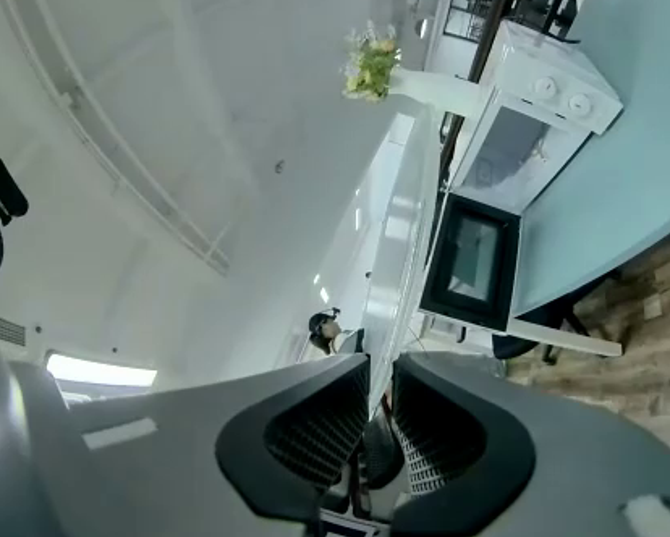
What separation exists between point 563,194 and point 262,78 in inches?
141.23

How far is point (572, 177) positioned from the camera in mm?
357

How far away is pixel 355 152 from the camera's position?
158.59 inches

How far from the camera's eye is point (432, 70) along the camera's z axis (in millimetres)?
4852

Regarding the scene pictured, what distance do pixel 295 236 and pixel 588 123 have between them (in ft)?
12.232

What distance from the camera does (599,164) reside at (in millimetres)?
267

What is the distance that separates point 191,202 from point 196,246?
20.36 inches

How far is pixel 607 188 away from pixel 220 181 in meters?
3.507

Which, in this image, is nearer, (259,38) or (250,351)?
(259,38)

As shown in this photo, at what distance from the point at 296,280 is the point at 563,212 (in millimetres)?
3590

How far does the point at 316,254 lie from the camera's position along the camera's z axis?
150.05 inches

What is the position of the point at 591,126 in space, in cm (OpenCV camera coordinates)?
(45.7, -25.0, 24.7)

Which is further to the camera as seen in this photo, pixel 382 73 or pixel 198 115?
pixel 198 115

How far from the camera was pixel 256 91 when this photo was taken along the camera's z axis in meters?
2.731

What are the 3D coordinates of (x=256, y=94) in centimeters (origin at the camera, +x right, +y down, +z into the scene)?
(-112.2, -221.8, 275.6)

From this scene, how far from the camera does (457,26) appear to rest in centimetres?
374.9

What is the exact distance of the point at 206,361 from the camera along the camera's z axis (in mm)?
3459

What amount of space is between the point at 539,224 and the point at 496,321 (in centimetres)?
27.4

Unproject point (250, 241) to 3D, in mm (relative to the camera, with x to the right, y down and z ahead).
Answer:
(-1272, -379, 3653)

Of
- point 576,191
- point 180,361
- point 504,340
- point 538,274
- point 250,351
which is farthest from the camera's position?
point 250,351

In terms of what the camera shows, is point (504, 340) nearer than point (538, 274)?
No

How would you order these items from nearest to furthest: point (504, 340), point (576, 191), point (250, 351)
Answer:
point (576, 191)
point (504, 340)
point (250, 351)

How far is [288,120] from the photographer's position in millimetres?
3444
